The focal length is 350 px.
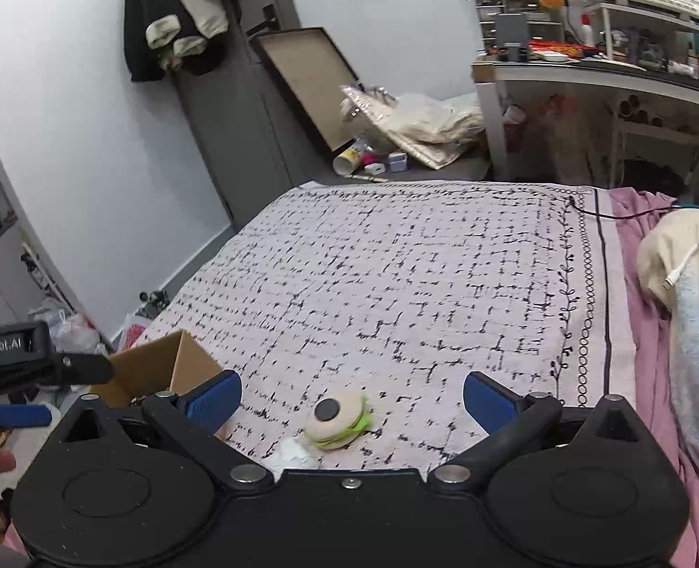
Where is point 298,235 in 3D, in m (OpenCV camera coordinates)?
(-0.093, -0.088, 0.627)

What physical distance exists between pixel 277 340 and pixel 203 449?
0.369 metres

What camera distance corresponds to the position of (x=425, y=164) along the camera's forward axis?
31.50 inches

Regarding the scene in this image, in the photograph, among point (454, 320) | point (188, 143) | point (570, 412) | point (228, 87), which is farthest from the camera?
point (188, 143)

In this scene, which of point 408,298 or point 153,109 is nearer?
point 408,298

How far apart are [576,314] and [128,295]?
5.190 ft

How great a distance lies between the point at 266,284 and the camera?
52.9 centimetres

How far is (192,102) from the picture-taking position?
1.383 meters

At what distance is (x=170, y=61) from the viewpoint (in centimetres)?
105.5

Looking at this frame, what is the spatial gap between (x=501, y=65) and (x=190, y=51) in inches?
44.23

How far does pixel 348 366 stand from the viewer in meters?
0.364

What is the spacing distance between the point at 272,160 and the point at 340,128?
607 millimetres

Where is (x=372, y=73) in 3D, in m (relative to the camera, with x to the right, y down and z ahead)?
(0.074, -0.698, 1.004)

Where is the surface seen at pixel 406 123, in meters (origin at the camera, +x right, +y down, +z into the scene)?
(0.139, -0.397, 0.791)

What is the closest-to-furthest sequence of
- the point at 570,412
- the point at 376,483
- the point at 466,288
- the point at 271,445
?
the point at 376,483, the point at 570,412, the point at 271,445, the point at 466,288

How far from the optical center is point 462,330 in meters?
0.345

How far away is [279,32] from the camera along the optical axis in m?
0.814

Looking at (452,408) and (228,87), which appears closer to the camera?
(452,408)

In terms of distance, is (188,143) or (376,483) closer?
(376,483)

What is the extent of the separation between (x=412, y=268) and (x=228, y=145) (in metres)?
1.359

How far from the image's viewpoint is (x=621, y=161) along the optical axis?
66.4 centimetres

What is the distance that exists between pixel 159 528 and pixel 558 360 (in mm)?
331

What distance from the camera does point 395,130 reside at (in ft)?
2.617
